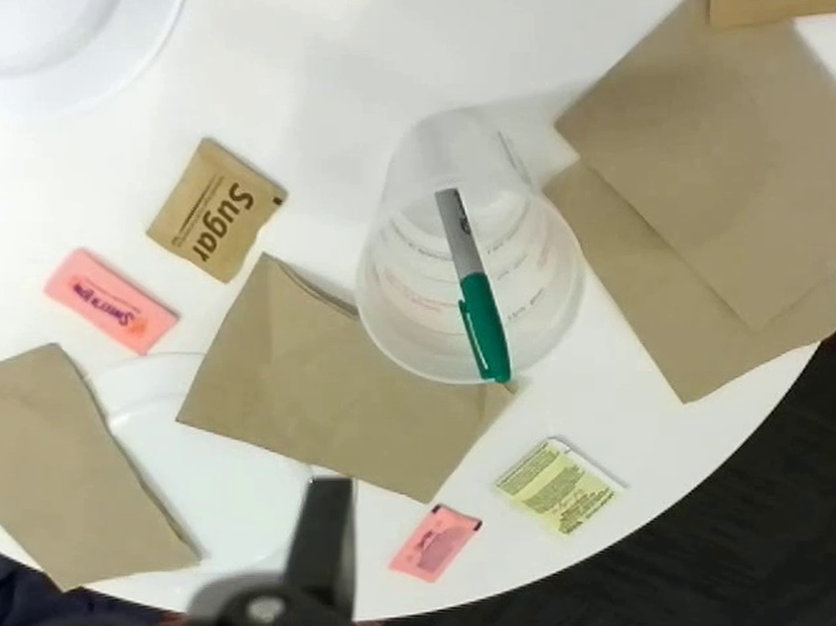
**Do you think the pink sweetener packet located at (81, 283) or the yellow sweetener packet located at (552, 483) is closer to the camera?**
The pink sweetener packet

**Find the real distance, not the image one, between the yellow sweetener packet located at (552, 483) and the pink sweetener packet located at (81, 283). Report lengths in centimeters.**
Approximately 29.7 cm

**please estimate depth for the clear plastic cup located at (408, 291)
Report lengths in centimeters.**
Approximately 45.0 cm

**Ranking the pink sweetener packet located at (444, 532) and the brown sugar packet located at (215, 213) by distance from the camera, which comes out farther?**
The pink sweetener packet

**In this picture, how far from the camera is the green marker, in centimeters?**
Approximately 41.9 cm

